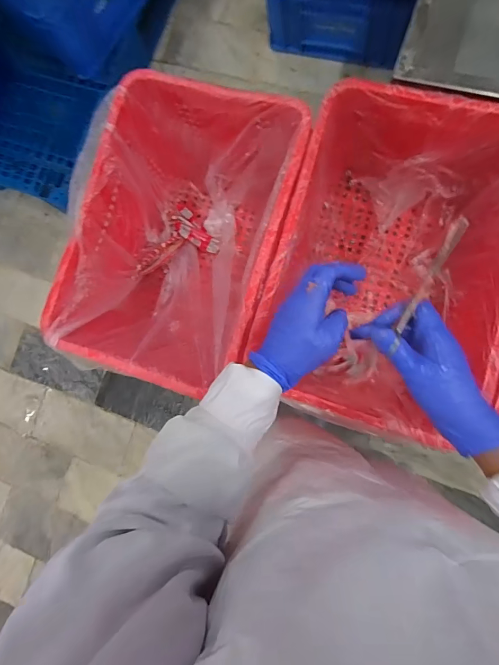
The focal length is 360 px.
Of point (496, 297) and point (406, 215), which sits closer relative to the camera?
point (496, 297)

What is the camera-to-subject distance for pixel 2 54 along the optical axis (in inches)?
48.22

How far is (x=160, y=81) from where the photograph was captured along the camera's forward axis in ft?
2.052

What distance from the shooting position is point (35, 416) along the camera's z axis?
1.412 meters

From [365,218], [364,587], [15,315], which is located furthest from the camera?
[15,315]

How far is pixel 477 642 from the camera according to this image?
7.00 inches

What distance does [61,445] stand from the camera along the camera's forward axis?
1.340m

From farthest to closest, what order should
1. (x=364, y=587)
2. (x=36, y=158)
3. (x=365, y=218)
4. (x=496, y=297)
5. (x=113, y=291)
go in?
(x=36, y=158) → (x=365, y=218) → (x=113, y=291) → (x=496, y=297) → (x=364, y=587)

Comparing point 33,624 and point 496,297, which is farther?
point 496,297

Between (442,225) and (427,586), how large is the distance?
674mm

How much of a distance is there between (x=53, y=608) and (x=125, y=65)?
5.390ft

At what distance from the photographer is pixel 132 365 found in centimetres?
59.1

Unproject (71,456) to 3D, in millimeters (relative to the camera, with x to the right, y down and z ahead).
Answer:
(-658, 457, 1335)

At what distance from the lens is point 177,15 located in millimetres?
1420

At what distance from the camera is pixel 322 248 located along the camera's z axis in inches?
30.74

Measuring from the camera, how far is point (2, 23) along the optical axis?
118.1 cm

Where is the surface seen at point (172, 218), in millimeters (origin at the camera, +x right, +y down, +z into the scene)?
(-173, -257, 817)

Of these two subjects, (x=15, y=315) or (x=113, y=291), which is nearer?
(x=113, y=291)

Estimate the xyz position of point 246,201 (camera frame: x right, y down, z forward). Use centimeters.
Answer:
(-0.8, -29.3, 81.1)

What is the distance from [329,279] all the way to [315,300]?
25mm

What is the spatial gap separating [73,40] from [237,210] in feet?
3.276

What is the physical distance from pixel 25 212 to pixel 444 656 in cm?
175.3

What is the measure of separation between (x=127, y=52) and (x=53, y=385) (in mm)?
1259
